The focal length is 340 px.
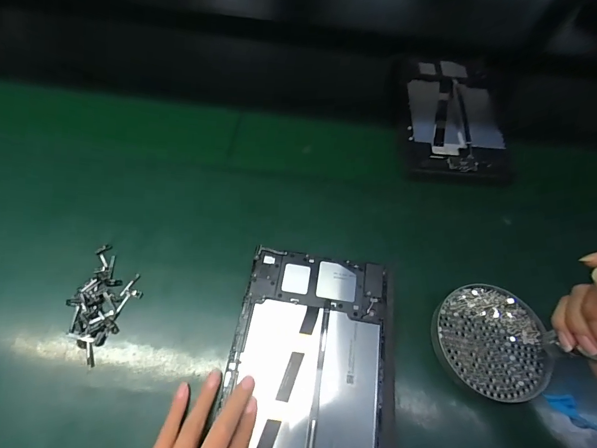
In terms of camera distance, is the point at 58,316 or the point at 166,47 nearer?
the point at 58,316

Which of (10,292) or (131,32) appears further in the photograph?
(131,32)

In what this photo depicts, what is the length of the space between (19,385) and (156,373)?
0.419 feet

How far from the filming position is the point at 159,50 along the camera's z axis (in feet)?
2.105

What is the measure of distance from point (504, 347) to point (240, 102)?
23.40 inches

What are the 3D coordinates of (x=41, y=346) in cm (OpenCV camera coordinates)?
(-25.8, 12.3, 33.8)

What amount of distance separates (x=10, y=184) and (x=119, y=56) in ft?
1.106

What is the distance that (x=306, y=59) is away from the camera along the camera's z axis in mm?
633

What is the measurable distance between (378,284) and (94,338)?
0.301 metres

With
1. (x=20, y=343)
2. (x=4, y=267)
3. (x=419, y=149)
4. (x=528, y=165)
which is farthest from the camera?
(x=528, y=165)

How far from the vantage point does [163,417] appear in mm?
306

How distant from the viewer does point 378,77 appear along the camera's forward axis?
565mm

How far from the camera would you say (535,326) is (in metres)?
0.353

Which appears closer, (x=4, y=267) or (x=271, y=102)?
(x=4, y=267)

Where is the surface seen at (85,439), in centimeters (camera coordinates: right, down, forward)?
(-19.2, 19.5, 30.4)

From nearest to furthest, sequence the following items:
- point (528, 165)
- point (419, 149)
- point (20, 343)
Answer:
1. point (20, 343)
2. point (419, 149)
3. point (528, 165)

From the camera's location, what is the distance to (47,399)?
317 millimetres

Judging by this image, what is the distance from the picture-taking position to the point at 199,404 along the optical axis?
30.9 centimetres

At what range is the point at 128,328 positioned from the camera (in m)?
0.355

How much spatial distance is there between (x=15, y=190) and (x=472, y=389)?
0.567 meters

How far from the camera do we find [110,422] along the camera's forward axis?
1.009 feet

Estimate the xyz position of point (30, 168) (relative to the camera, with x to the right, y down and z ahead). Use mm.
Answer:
(-341, -71, 428)

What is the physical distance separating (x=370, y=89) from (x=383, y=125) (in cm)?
9.3
